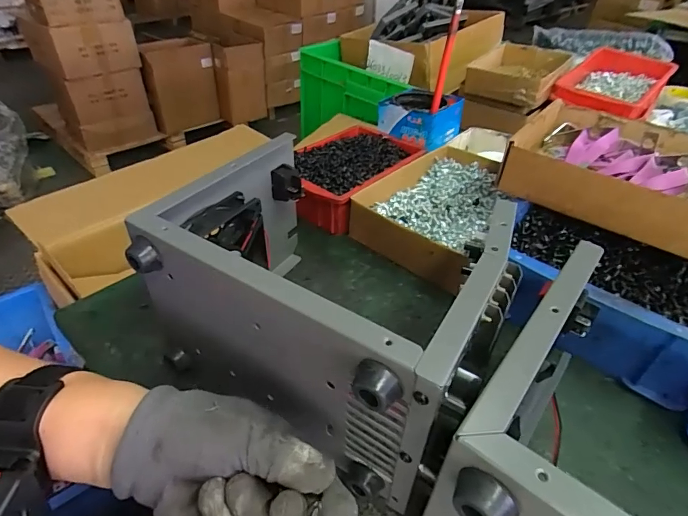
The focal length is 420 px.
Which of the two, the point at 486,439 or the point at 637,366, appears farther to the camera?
the point at 637,366

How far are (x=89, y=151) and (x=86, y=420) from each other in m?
2.422

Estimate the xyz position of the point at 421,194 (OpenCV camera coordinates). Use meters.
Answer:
(0.105, -0.086, 0.565)

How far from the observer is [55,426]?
244mm

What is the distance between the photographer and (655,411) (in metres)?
0.353

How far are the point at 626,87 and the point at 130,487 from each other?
3.034 ft

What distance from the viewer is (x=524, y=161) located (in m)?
0.430

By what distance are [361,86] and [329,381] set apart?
90.5cm

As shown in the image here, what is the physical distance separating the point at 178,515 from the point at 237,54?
2.725 meters

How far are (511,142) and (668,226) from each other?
0.157 metres

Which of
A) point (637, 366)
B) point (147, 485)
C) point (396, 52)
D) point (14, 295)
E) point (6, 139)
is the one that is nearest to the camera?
point (147, 485)

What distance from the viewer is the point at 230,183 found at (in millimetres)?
354

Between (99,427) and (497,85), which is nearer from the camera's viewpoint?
(99,427)

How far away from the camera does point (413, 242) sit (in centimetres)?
45.1

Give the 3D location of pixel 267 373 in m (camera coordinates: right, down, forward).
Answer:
(-0.053, 0.079, 0.288)

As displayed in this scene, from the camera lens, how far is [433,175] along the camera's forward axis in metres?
0.589

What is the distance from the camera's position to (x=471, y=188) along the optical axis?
569 millimetres

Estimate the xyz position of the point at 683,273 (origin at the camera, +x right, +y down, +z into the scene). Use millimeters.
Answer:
(318, 14, 394)

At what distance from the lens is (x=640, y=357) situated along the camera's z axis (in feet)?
1.141

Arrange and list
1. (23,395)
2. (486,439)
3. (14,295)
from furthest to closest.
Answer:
(14,295)
(23,395)
(486,439)

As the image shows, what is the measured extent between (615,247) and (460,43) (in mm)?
900

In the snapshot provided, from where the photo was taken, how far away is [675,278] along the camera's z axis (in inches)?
15.63
